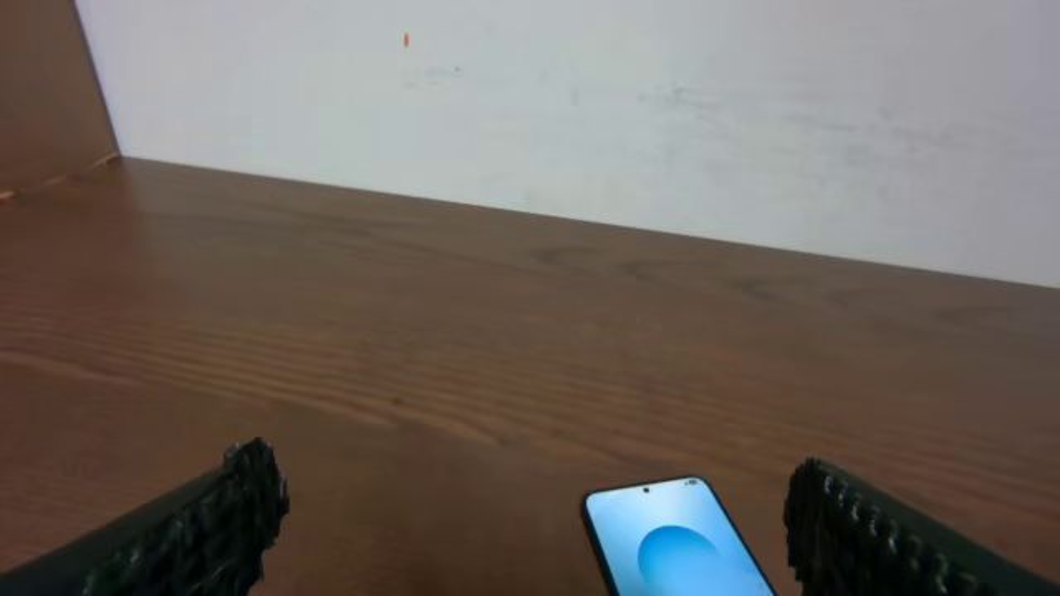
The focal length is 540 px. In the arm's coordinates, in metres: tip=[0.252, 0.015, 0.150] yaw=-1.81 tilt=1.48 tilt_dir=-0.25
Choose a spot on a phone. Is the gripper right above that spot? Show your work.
Phone: at (668, 543)
Going straight down, the gripper lands: below the image
Error right in the image ≈ 0.083 m
Error up in the image ≈ 0.098 m
Image right, in the arm's axes = (cos(yaw), sin(yaw)) = (cos(-1.81), sin(-1.81)) = (-0.237, -0.972)
Image up, in the arm's axes = (-sin(yaw), cos(yaw)) = (0.972, -0.237)
Move = error right × image right + error up × image up = 0.083 × (-0.237, -0.972) + 0.098 × (0.972, -0.237) = (0.076, -0.104) m
Target = tip + move = (0.252, 0.015) + (0.076, -0.104) = (0.328, -0.089) m
Distance to move = √(0.076² + (-0.104)²) = 0.129 m
Lined up (within 0.02 m)? 0.129 ≥ 0.02, so no
